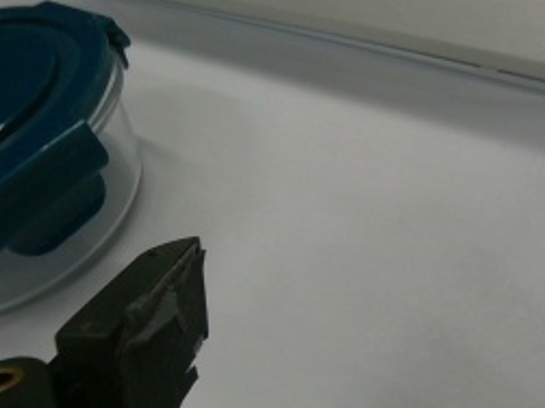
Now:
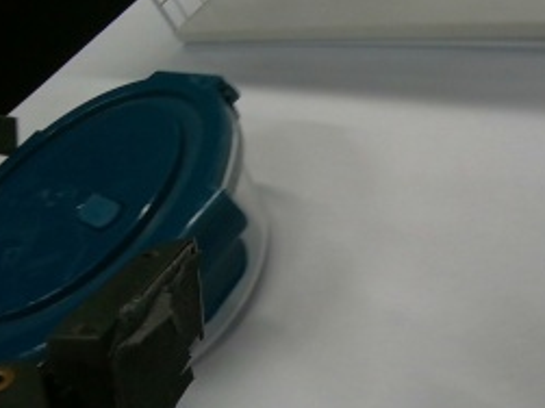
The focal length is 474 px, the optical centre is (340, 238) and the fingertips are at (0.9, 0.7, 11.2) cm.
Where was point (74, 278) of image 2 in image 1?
out of view
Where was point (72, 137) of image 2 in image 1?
out of view
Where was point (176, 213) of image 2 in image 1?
[33, 137]
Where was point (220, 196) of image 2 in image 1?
[82, 127]
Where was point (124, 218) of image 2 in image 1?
out of view
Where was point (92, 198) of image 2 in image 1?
out of view
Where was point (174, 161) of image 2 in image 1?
[42, 89]
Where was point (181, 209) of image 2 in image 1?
[38, 134]
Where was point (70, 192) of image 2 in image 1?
out of view
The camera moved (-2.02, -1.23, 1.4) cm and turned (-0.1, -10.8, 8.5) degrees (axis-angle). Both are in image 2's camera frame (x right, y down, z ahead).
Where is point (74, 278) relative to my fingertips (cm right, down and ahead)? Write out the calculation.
Match in image 1: out of view, so can't triangulate
Depth by eye: about 15.7 cm
Right of the camera = (x - centre x) * depth / focal length = (74 - 340) * 15.7 / 474 = -8.8 cm
Down from the camera = (y - centre y) * depth / focal length = (278 - 238) * 15.7 / 474 = 1.3 cm
Offset = (right, down, depth) - fingertips = (-8.8, 1.3, 15.7) - (0.9, 0.7, 11.2) = (-9.7, 0.6, 4.5) cm
Between the fingers? no
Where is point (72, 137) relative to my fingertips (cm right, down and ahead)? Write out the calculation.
Match in image 1: out of view, so can't triangulate
Depth by eye: about 21.5 cm
Right of the camera = (x - centre x) * depth / focal length = (72 - 340) * 21.5 / 474 = -12.2 cm
Down from the camera = (y - centre y) * depth / focal length = (137 - 238) * 21.5 / 474 = -4.6 cm
Offset = (right, down, depth) - fingertips = (-12.2, -4.6, 21.5) - (0.9, 0.7, 11.2) = (-13.1, -5.3, 10.3) cm
Between the fingers? no
